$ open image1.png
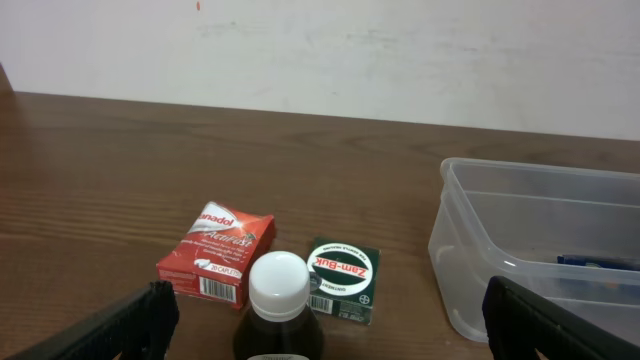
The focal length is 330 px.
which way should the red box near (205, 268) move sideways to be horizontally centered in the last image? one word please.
right

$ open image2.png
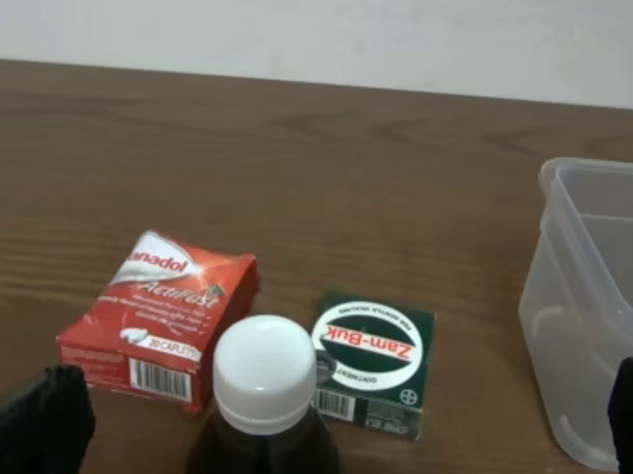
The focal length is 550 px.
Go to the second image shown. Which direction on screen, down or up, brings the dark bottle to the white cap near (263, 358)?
up

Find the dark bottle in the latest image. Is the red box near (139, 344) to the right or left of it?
left

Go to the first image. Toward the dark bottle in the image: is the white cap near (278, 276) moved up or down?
down

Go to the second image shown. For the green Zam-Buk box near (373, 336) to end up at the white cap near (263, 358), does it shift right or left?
left

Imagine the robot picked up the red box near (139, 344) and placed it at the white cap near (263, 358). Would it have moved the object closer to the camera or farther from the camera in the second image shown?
closer

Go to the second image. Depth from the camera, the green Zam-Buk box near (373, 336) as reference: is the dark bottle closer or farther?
closer

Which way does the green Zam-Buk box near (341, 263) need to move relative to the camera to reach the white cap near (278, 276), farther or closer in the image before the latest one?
closer

